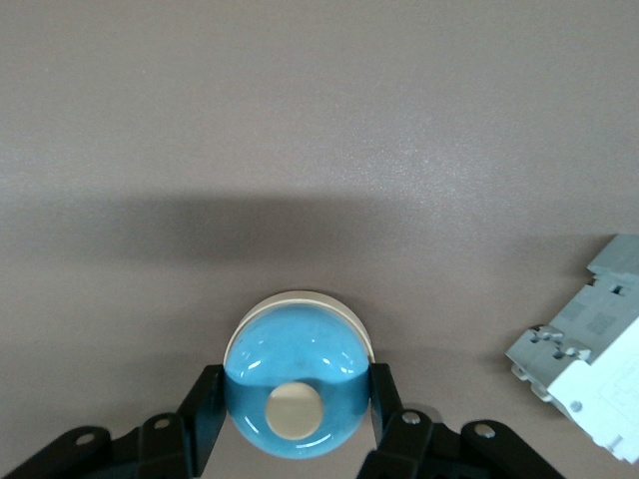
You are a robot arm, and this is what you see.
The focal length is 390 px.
**Question:** Please report the distance between the lens and the pale grey block. (Unit: cm)
**Answer:** 13.7

**Question:** At which pixel can you see the blue bell, and how far away, in cm?
**Answer:** column 297, row 394, 12.8cm

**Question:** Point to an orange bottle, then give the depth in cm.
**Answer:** Not in the image.

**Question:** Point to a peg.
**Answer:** No peg in this image.

